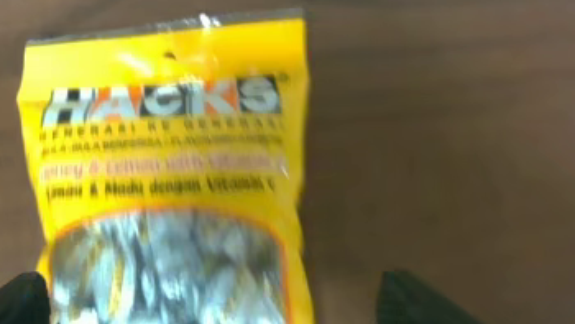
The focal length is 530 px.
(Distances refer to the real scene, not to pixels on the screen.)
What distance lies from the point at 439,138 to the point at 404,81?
0.03m

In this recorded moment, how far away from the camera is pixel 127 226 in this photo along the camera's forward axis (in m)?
0.17

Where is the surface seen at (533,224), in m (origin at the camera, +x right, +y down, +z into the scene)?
(0.090, 0.022, 0.215)

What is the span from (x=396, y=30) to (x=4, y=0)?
17.8 cm

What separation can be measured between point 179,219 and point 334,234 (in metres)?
0.06

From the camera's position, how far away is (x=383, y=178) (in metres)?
0.22

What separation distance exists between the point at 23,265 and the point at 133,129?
0.07 m

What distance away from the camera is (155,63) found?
199mm

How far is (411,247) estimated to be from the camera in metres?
0.21

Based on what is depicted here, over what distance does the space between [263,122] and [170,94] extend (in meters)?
0.04

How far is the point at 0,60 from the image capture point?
219 millimetres

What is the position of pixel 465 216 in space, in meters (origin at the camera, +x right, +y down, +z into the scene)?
(0.066, 0.020, 0.214)

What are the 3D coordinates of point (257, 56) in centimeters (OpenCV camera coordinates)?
(-1.2, -4.0, 20.3)

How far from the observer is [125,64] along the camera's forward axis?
0.20 meters

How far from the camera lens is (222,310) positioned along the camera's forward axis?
0.570 ft

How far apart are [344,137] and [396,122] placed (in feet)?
0.07

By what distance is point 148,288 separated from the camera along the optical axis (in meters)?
0.17

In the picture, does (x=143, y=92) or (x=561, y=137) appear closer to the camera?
(x=143, y=92)

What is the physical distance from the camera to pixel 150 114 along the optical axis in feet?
0.62

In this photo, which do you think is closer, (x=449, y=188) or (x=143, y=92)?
(x=143, y=92)
